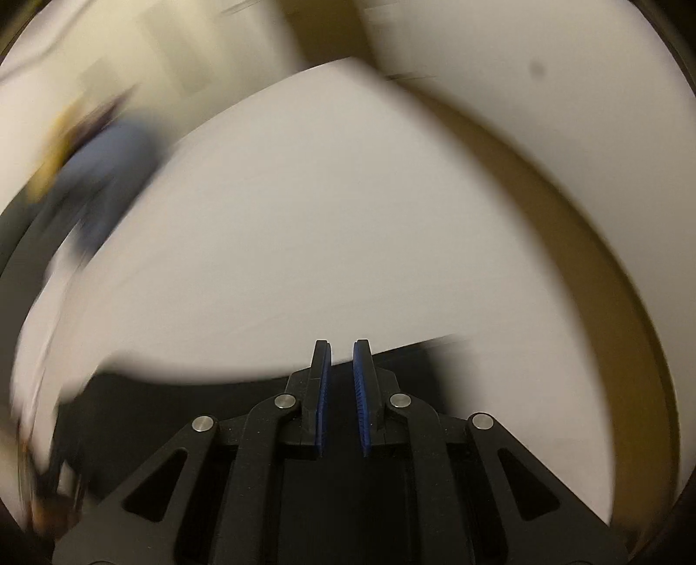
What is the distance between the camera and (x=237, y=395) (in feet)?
0.753

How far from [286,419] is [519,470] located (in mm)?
73

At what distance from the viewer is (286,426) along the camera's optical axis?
0.075 m

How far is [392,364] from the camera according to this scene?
0.213 meters

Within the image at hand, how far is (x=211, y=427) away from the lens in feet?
0.220

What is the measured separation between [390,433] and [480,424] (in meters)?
0.029

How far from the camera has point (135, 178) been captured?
84.7cm

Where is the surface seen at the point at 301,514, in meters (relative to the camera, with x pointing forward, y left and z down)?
(0.163, 0.041, 0.192)

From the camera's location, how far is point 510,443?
2.37 inches

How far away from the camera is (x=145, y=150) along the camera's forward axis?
2.997 ft

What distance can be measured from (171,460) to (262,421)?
0.033 metres

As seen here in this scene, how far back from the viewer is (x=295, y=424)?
0.076 m

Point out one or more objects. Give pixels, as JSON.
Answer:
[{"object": "pants", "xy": [174, 400]}, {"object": "tan floor strip", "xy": [566, 217]}]

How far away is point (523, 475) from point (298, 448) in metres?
0.067

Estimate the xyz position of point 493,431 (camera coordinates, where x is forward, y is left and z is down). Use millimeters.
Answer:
(66, -44, 45)
